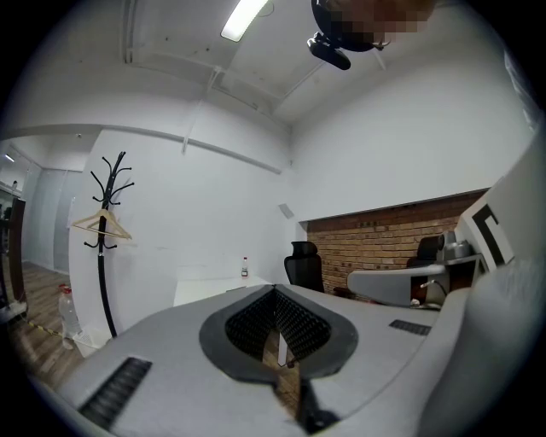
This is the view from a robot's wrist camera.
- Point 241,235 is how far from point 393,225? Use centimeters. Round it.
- Looks like 155 cm.
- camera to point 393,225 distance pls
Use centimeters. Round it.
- 94 cm.
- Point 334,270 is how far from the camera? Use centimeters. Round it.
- The depth is 135 cm.
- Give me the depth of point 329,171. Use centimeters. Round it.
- Somewhere near 141 cm.
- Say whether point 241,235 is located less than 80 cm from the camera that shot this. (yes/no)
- no
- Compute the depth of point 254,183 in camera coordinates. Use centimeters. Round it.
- It's roughly 161 cm from the lens.
